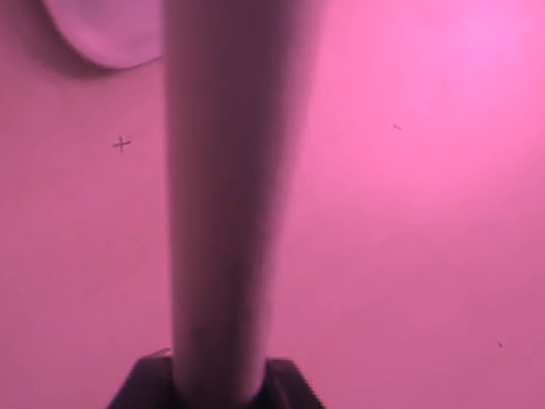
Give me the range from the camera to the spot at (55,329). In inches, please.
12.2 in
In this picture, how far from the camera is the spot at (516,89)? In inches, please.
20.5 in
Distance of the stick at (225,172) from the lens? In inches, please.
2.7 in
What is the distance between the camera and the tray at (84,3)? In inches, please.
13.5 in
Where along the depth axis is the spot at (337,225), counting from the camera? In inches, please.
16.2 in
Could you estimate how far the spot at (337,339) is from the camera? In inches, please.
15.7 in
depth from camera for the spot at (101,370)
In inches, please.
12.5 in
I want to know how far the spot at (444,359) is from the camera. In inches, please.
17.3 in
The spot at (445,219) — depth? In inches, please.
18.1 in
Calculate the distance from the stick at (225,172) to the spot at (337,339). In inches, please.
13.4 in
